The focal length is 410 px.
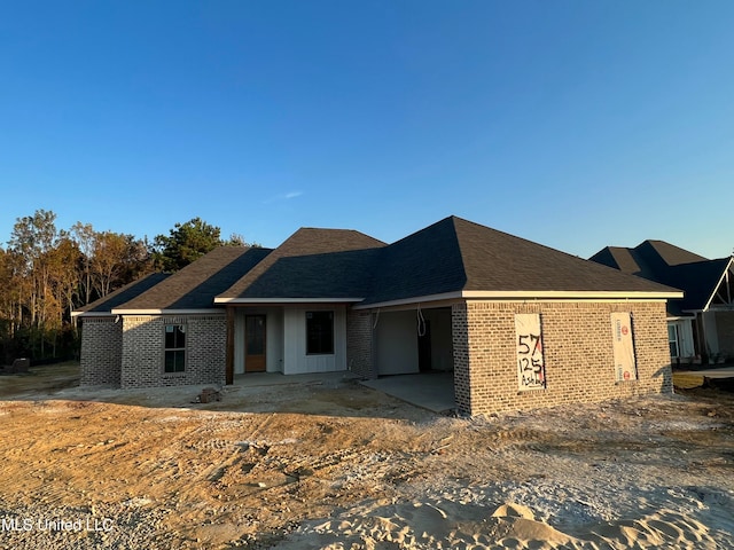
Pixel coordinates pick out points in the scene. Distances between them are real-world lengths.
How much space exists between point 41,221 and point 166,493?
3316 cm

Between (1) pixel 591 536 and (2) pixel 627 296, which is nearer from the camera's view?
(1) pixel 591 536

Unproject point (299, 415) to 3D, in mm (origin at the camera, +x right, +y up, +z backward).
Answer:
(-1594, -3337, -9641)

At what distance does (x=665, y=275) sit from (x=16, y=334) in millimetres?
39172

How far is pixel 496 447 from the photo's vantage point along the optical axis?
22.8ft

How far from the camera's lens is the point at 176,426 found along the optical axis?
8.80 metres

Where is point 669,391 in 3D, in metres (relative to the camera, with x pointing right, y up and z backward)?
(8.37, -3.22, -11.24)

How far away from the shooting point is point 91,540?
4098 millimetres

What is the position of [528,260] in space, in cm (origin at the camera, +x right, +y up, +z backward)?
(469, 42, -1182)

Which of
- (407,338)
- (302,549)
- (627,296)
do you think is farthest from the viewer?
(407,338)

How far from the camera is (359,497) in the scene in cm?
502

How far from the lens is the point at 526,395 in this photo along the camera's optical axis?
9.67m

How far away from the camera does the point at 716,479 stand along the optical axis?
5.30 m

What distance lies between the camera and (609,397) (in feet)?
34.4

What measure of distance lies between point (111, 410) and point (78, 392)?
179 inches

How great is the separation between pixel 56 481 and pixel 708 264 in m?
25.8

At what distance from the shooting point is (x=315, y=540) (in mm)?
3941

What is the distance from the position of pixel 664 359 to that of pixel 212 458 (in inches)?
466

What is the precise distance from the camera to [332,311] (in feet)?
55.1

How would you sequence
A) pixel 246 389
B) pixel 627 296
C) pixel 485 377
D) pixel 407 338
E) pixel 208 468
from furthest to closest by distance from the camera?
pixel 407 338 → pixel 246 389 → pixel 627 296 → pixel 485 377 → pixel 208 468

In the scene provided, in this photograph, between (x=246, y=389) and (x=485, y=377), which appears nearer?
(x=485, y=377)

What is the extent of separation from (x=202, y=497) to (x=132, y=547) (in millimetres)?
1236

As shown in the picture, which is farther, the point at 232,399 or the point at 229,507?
the point at 232,399
